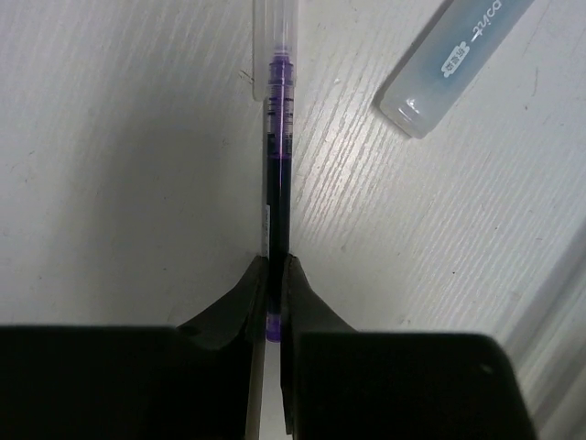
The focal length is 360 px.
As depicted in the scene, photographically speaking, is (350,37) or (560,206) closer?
(350,37)

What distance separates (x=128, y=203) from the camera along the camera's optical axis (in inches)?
5.53

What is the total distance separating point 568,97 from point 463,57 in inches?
2.18

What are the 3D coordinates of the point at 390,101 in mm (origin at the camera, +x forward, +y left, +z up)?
(133, -36, 46)

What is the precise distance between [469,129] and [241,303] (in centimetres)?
11.5

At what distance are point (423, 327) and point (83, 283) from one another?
0.15m

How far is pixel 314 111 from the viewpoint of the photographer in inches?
5.45

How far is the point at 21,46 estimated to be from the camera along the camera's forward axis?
0.412 feet

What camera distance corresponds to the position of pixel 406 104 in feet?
0.43

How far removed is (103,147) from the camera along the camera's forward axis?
13.5 centimetres

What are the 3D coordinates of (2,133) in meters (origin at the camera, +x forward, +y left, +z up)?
(0.131, 0.108, 0.034)

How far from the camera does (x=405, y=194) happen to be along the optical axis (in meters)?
0.15

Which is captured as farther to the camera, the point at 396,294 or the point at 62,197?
the point at 396,294

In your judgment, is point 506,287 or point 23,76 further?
point 506,287

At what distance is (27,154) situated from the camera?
0.13m

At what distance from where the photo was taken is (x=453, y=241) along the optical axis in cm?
15.5

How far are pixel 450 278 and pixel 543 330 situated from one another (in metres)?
0.06

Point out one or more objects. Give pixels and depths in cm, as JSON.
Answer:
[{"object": "thin purple pen", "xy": [277, 174], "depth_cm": 13.8}, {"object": "blue highlighter", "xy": [453, 64], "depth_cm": 12.7}, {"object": "white table", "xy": [110, 137], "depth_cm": 13.4}]
